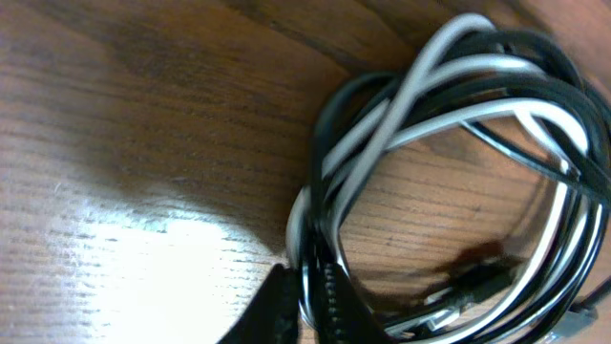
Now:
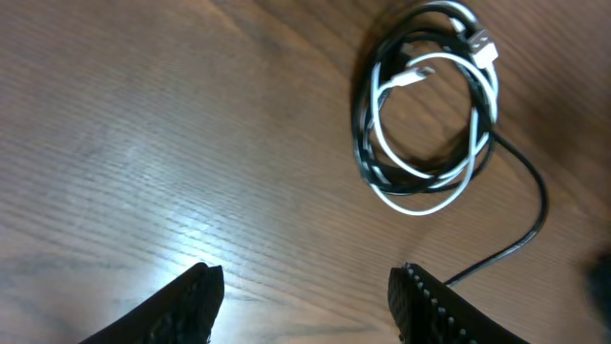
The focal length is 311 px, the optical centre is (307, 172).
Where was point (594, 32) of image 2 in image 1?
out of view
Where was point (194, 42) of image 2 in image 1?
out of view
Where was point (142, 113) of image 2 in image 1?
out of view
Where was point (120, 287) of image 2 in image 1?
out of view
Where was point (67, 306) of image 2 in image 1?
out of view
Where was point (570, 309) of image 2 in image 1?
out of view
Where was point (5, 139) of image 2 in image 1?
out of view
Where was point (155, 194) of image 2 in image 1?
out of view
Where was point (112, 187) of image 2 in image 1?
out of view
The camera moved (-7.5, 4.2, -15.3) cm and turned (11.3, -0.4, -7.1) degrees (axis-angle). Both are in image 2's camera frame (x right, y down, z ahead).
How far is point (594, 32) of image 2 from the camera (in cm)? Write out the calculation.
Match in image 1: out of view, so can't triangulate
Depth by eye ≈ 25.4 cm
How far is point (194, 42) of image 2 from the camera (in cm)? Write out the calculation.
Match in image 1: out of view, so can't triangulate
Depth by eye ≈ 19.2 cm
